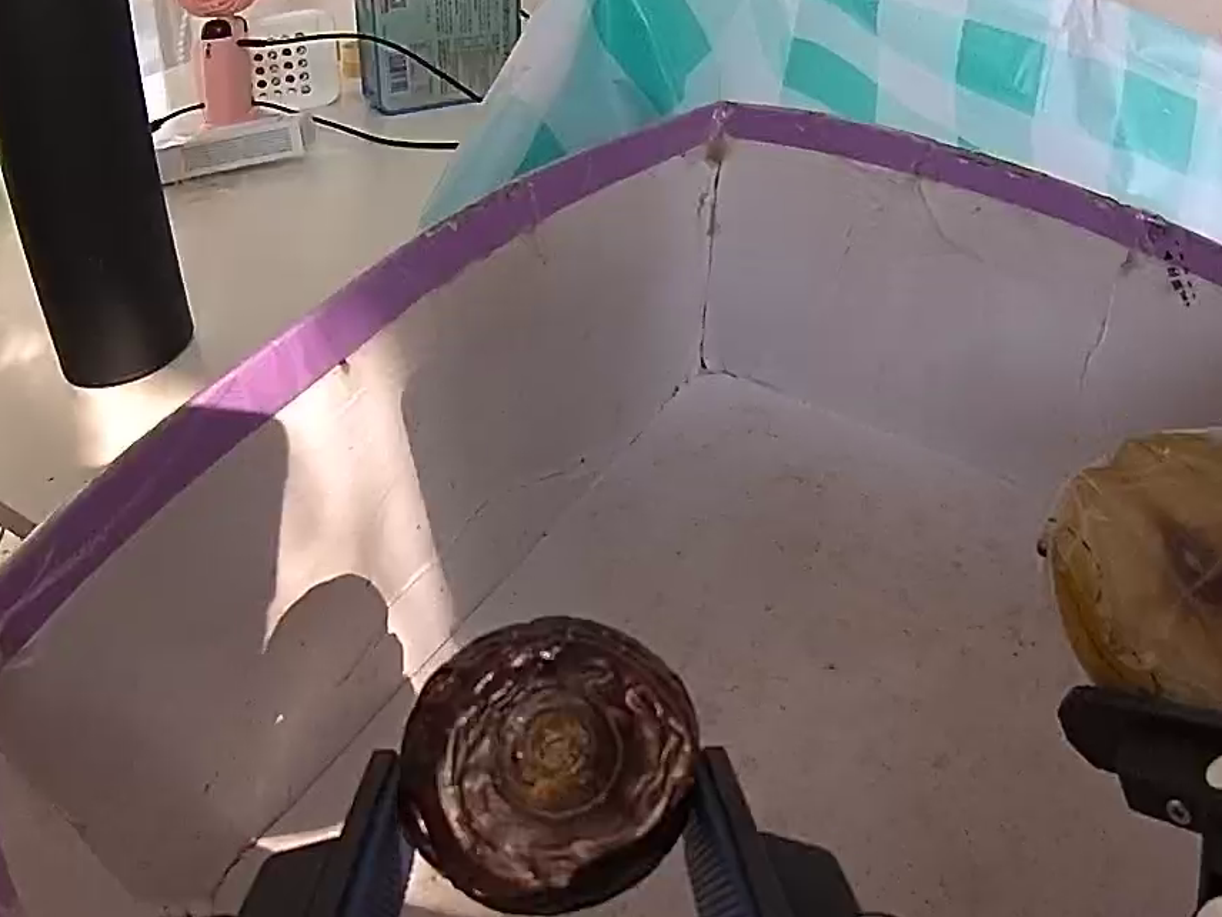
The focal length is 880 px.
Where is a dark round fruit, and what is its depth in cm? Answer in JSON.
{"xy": [553, 744], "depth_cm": 11.0}
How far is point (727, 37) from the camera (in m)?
0.339
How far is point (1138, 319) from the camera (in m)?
0.251
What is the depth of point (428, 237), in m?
0.205
